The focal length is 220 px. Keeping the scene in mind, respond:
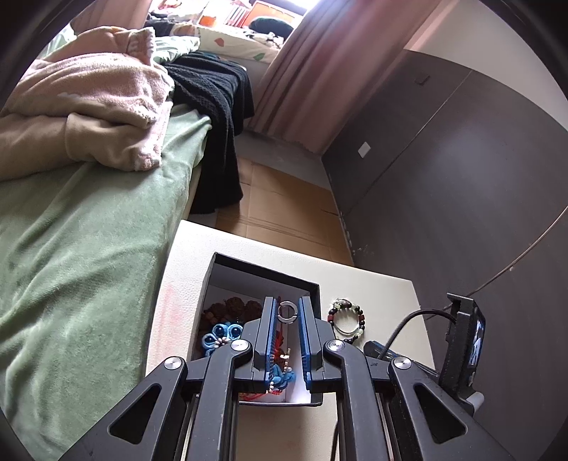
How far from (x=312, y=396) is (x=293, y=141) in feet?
5.19

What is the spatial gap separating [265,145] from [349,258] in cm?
91.5

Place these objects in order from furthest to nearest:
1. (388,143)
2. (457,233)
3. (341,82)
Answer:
(341,82)
(388,143)
(457,233)

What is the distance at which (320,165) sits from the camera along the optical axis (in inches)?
61.07

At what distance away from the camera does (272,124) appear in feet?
4.28

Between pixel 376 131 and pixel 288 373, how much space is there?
4.338 ft

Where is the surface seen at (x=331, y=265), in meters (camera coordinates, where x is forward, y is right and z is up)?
(0.315, 0.067, -0.028)

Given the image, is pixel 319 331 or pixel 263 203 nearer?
pixel 319 331

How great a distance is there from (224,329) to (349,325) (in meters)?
0.18

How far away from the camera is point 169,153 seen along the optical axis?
29.6 centimetres

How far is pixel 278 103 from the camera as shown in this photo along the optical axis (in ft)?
3.92

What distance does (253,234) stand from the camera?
87.5 cm

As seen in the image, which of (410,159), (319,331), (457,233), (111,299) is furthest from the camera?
(410,159)

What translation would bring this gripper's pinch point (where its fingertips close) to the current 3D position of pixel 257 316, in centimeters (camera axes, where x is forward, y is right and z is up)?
(6.1, -2.6, -2.9)

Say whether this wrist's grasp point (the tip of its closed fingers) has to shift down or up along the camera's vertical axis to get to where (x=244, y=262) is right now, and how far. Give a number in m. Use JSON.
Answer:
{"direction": "up", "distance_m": 0.021}

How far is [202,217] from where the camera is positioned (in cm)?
79.9

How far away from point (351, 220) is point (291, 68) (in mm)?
991

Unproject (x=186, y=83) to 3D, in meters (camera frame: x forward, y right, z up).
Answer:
(0.376, -0.239, 0.392)

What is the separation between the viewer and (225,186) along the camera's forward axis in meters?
0.73

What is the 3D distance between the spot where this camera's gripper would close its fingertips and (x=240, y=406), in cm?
11.7

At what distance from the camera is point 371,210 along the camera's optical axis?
1.03m

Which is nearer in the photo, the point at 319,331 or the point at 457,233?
the point at 319,331

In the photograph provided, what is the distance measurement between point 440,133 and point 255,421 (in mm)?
1095

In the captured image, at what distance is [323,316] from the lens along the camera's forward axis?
0.26m

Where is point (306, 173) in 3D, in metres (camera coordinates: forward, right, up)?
(1.375, 0.139, 0.479)

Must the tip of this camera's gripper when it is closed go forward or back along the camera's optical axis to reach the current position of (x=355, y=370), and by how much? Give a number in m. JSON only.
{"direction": "back", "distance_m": 0.066}

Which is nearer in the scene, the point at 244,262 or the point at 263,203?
the point at 244,262
